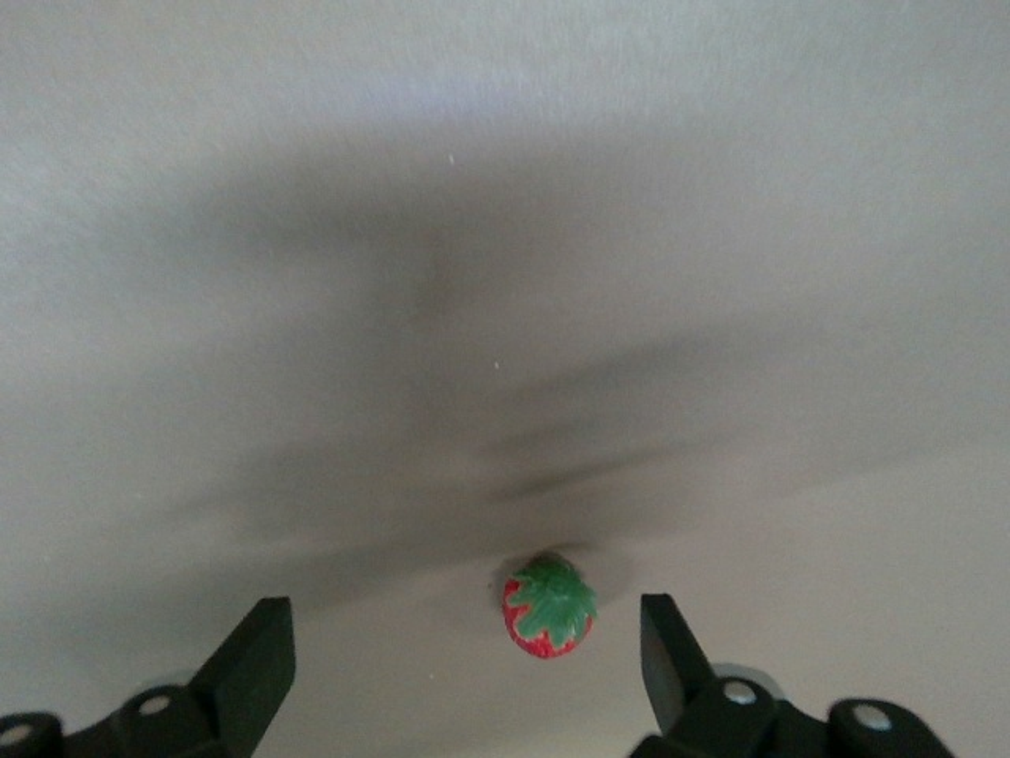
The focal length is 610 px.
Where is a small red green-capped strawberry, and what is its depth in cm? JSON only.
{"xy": [548, 607], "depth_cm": 20.2}
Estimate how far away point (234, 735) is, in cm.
11.6
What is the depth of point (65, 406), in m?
0.191
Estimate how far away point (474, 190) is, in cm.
16.4
